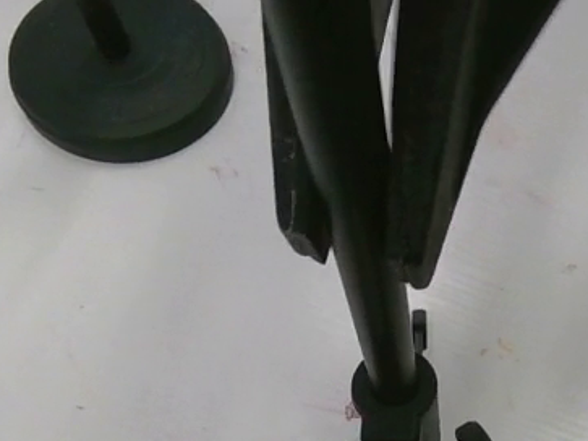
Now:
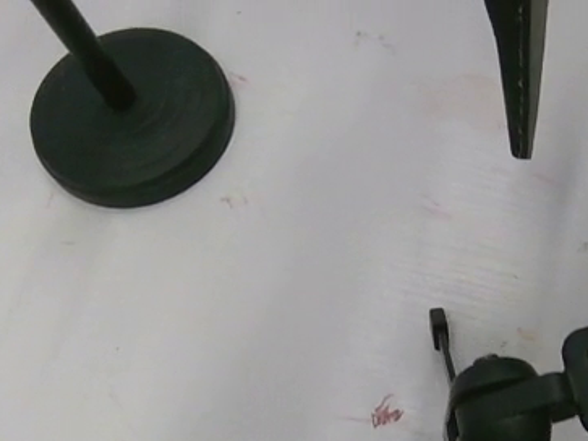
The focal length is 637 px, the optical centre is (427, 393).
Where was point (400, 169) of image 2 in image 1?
hidden
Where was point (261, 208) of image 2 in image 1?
[251, 183]
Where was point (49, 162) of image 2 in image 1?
[25, 100]
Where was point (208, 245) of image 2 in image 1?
[191, 213]
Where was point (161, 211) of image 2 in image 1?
[142, 171]
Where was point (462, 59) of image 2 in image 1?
hidden
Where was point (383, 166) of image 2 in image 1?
hidden
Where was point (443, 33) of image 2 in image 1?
hidden
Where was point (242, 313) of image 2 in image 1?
[220, 288]
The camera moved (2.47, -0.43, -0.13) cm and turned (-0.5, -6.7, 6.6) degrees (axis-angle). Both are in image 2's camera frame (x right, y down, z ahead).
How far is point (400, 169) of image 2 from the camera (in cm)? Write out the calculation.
Same point in image 1: hidden, so can't triangulate
Depth ≈ 35.6 cm
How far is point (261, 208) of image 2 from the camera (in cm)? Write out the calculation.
Same point in image 1: (251, 183)
Lens distortion: small
Corrected for the turn = (251, 183) rotated by (0.5, 6.7, -6.6) degrees = (306, 199)
Disparity in x = 306 - 261 = 45 px
Pixels from centre = 306 - 427 = -121 px
Depth = (focal length * move right - pixels from centre * move ahead) / disparity = (637 * 2.47 - (-121) * (-0.13)) / 45 = (1573.39 - 15.73) / 45 = 1557.66 / 45 = 34.6 cm
